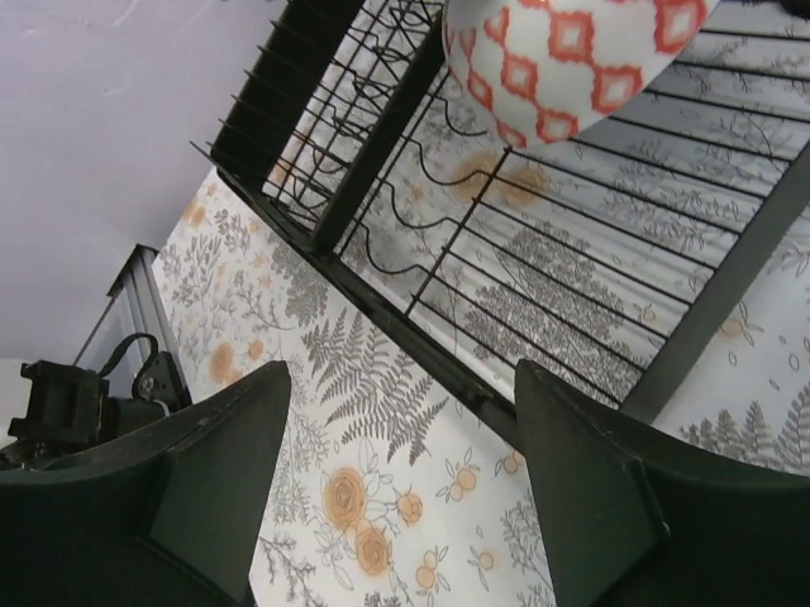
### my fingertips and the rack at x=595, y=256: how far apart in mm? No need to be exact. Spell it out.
One hundred sixty-eight millimetres

